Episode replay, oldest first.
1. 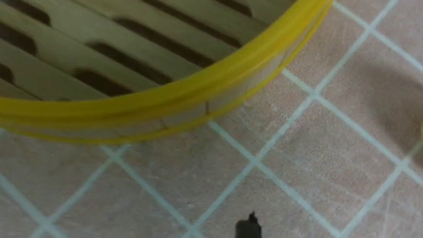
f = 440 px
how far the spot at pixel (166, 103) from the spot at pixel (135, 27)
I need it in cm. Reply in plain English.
Just about 7.7 cm.
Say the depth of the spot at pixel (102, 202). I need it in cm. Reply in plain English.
Somewhere near 21.7 cm.
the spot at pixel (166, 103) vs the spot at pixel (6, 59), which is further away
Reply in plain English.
The spot at pixel (6, 59) is further.
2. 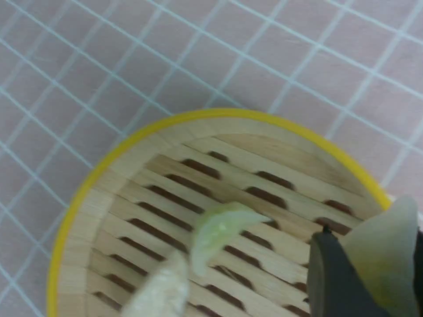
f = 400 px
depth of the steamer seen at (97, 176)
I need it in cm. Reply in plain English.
Approximately 26.7 cm.
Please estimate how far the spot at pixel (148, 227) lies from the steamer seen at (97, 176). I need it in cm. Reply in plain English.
Looks like 5.2 cm.
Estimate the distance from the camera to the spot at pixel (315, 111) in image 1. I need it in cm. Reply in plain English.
Approximately 22.9 cm.
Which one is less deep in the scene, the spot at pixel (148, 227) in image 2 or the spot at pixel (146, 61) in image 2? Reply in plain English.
The spot at pixel (148, 227) in image 2.
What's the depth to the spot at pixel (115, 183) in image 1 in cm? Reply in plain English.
Maybe 21.9 cm.
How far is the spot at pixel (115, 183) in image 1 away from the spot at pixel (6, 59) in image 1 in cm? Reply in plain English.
It's about 7.9 cm.
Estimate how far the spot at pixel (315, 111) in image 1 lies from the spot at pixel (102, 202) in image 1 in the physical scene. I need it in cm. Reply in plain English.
Looks like 11.6 cm.
